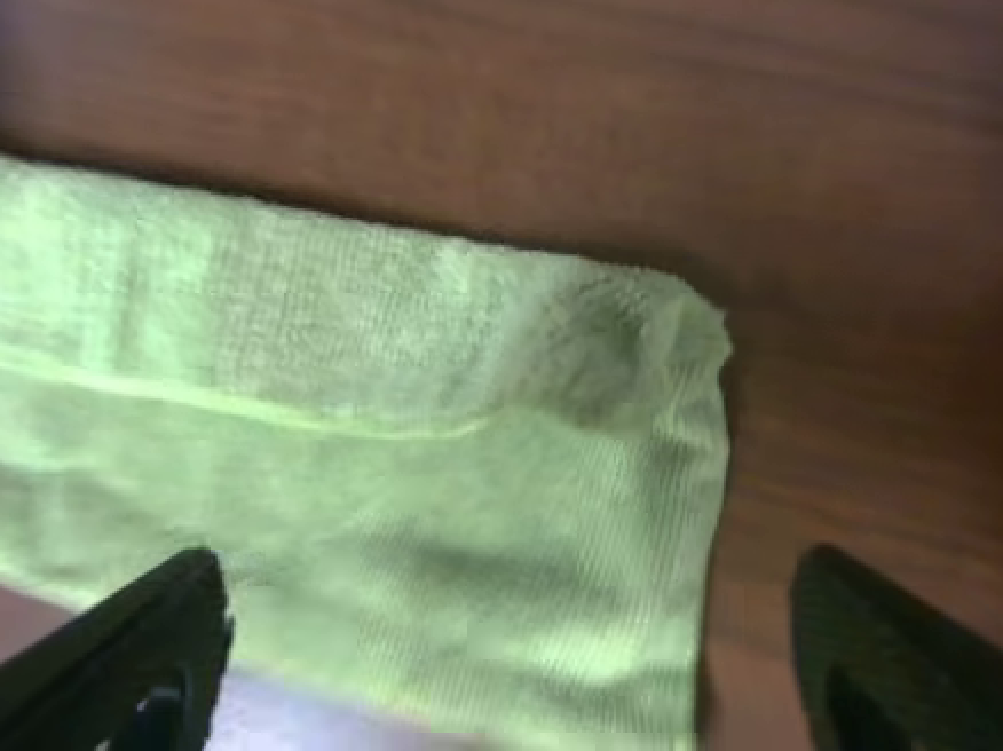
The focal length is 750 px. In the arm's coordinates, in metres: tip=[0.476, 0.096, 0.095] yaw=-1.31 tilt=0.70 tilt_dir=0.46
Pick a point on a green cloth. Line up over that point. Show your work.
Green cloth: at (115, 372)
Spot straight below the gripper: (559, 570)
Offset right in the picture ≈ -0.121 m
Offset up in the picture ≈ 0.051 m
Picture right, in the arm's axes = (cos(yaw), sin(yaw)) = (cos(-1.31), sin(-1.31)) = (0.258, -0.966)
Picture up, in the arm's axes = (-sin(yaw), cos(yaw)) = (0.966, 0.258)
Move = offset right × picture right + offset up × picture up = -0.121 × (0.258, -0.966) + 0.051 × (0.966, 0.258) = (0.018, 0.130) m
Goal = tip + move = (0.476, 0.096) + (0.018, 0.130) = (0.494, 0.226) m
Length of the move = √(0.018² + 0.130²) = 0.131 m
Lined up before moving (within 0.02 m)? 0.131 ≥ 0.02, so no
